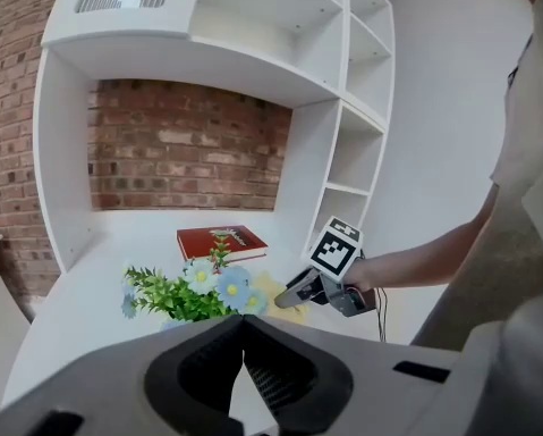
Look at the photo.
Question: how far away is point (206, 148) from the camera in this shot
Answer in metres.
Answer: 0.589 m.

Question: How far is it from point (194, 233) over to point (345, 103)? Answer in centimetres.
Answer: 60.6 cm.

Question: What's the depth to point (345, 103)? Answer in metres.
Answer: 0.452 m.

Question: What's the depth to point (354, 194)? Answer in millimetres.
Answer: 716 mm.

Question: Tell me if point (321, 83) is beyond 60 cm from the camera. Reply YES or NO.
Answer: NO.

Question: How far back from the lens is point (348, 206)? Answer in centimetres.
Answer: 73.9 cm.

